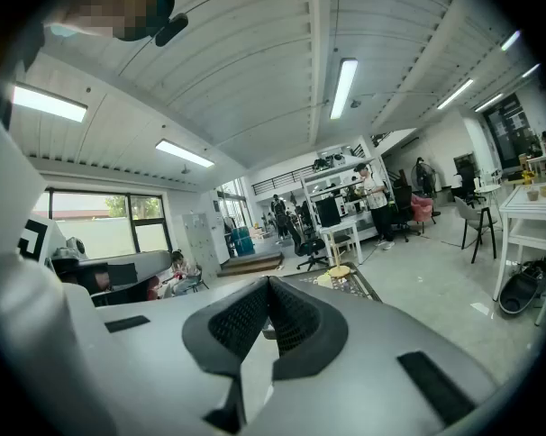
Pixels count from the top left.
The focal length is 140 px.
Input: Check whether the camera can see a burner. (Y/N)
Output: N
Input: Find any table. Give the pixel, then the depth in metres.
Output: (356, 286), 0.72 m
